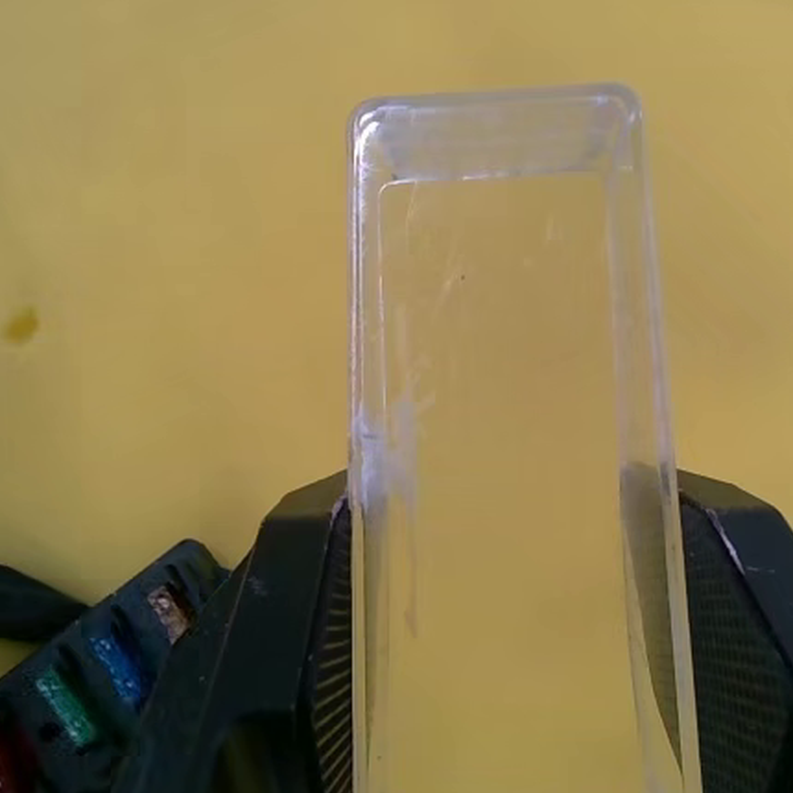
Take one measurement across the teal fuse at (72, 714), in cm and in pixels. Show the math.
True size ~ 1.9 cm
Opposite edges: (44, 672), (91, 743)
Size in the image = sqrt((91 - 44)**2 + (743 - 672)**2) = 85 px
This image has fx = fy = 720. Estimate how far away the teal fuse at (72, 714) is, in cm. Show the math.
Depth = focal length * true size / size in the image = 720 * 1.9 / 85 = 16.1 cm
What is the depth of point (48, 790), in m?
0.15
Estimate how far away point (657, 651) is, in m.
0.08
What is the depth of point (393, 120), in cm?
10.3
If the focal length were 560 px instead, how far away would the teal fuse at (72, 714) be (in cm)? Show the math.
Depth = focal length * true size / size in the image = 560 * 1.9 / 85 = 12.5 cm
